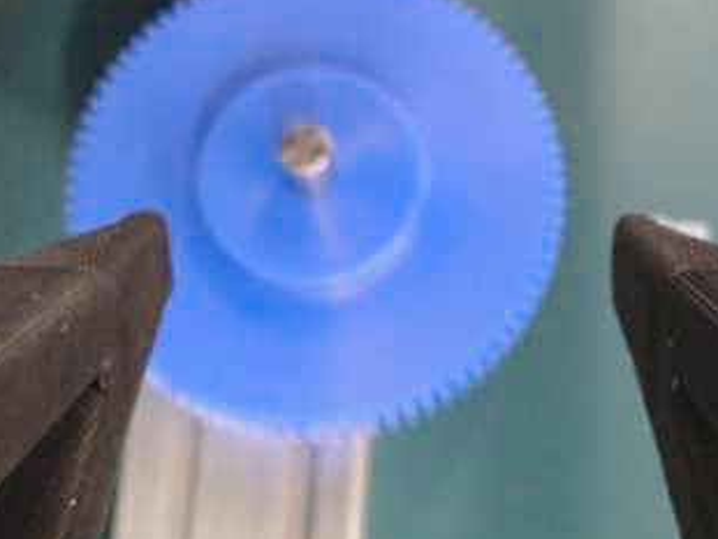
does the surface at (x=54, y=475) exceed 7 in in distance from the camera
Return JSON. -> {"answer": false}
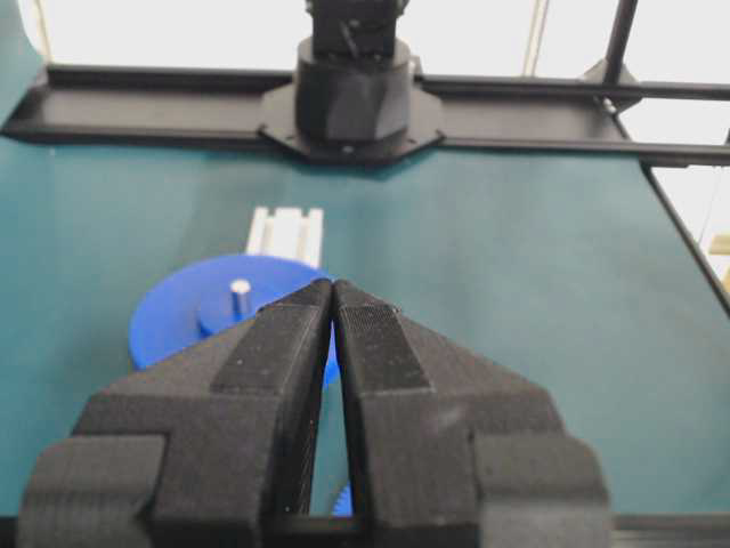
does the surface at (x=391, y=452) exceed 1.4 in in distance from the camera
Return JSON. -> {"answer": true}
